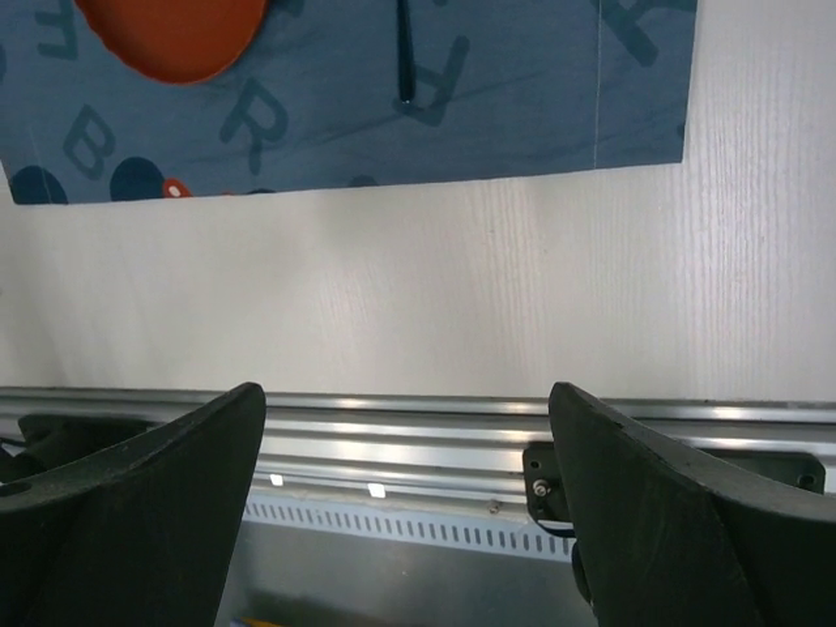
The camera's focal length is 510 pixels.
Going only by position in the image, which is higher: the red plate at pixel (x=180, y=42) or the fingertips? the red plate at pixel (x=180, y=42)
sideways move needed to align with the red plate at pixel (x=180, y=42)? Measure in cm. 17.0cm left
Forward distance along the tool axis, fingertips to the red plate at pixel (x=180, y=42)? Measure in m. 0.316m
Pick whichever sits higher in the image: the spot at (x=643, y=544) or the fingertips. the fingertips
